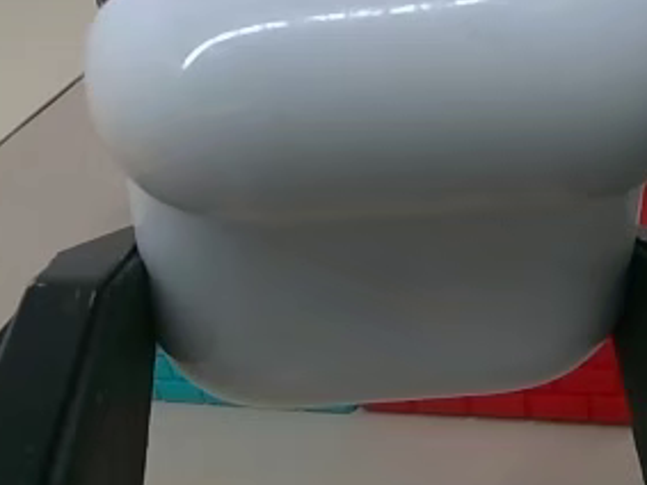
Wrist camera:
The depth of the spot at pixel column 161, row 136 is 7.0 cm.
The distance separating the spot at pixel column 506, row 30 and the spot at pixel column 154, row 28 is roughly 2.7 cm.
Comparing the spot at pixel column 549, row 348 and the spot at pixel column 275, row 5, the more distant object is the spot at pixel column 549, row 348.
